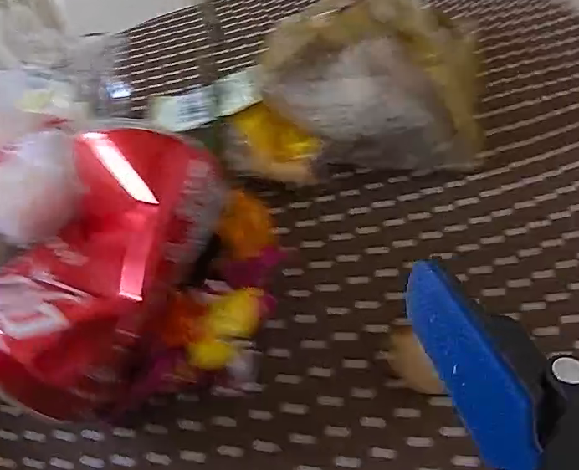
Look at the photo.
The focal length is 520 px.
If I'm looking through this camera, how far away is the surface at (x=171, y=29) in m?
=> Seen from the camera, the surface at (x=171, y=29) lies at a depth of 0.371 meters.
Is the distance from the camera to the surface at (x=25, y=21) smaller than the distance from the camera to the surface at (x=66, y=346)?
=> No.
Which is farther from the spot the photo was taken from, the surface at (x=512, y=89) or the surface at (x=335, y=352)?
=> Of the surface at (x=512, y=89) and the surface at (x=335, y=352), the one with the larger depth is the surface at (x=512, y=89).
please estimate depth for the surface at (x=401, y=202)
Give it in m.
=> In camera coordinates, the surface at (x=401, y=202) has a depth of 0.231 meters.
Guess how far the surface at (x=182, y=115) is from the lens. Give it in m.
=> The range from the camera to the surface at (x=182, y=115) is 0.237 meters.
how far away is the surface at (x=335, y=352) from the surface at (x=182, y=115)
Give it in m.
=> Measured in 3D, the distance from the surface at (x=182, y=115) to the surface at (x=335, y=352) is 0.131 meters.
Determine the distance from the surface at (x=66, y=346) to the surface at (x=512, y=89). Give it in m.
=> The surface at (x=66, y=346) and the surface at (x=512, y=89) are 0.259 meters apart.
